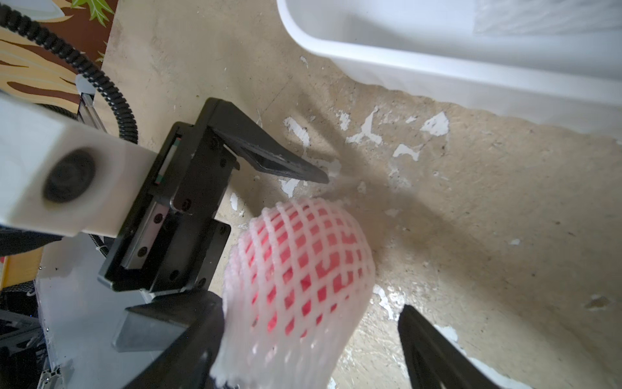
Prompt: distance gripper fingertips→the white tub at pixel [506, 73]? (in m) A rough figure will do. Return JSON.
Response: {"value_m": 0.11}

